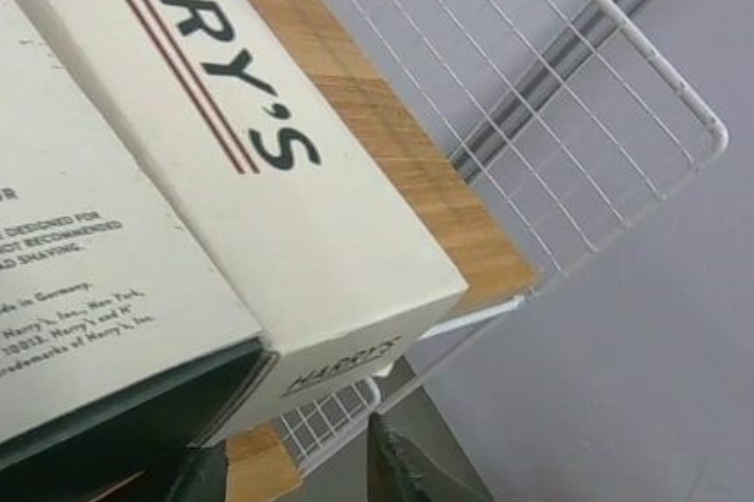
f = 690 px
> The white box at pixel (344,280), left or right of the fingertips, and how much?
0.8 centimeters to the right
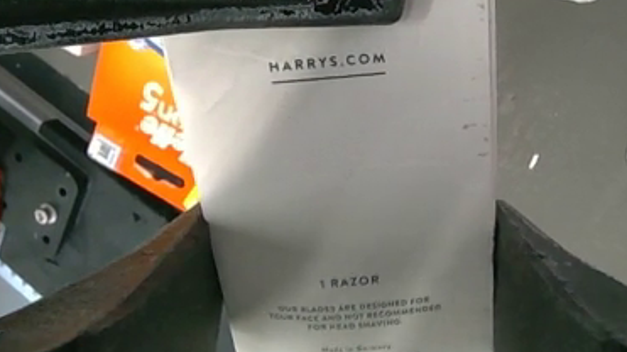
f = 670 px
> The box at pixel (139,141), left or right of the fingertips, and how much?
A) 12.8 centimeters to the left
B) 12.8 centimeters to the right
A)
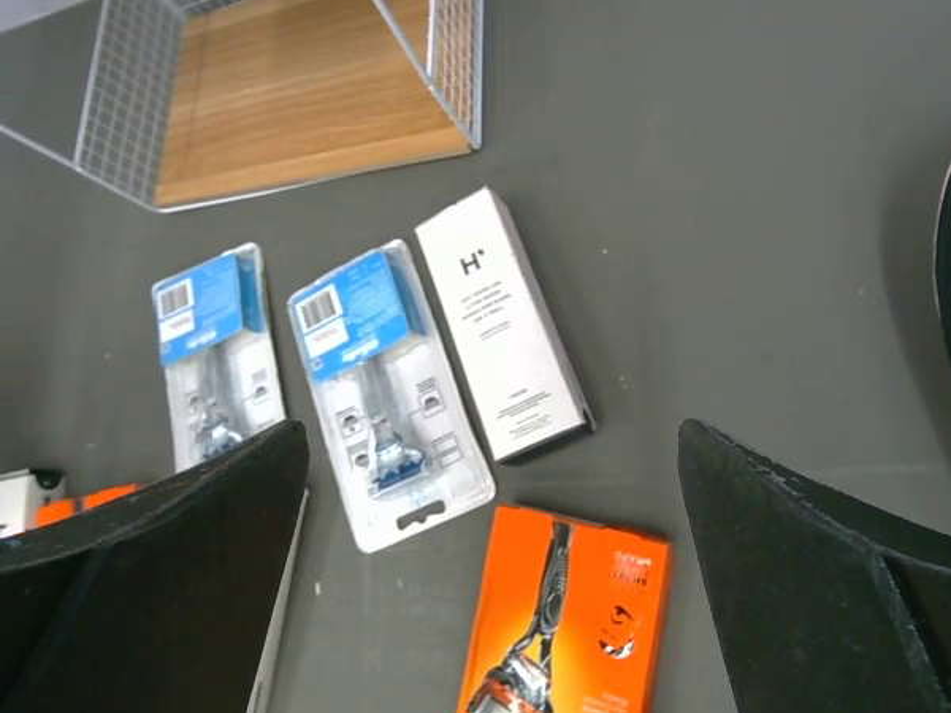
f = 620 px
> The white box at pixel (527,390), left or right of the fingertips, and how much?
1.6 centimeters to the right
